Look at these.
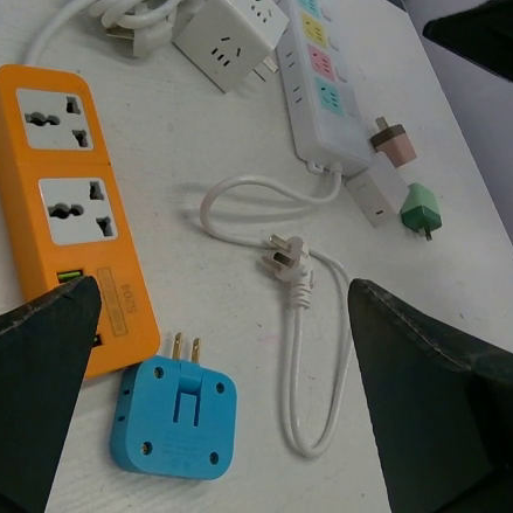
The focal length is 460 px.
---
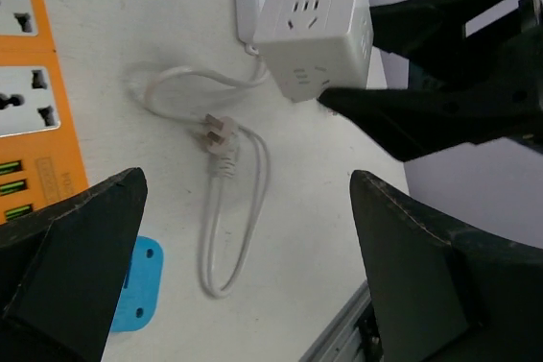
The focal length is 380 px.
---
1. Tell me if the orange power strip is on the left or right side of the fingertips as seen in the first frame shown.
left
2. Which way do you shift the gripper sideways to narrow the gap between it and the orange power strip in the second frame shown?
left
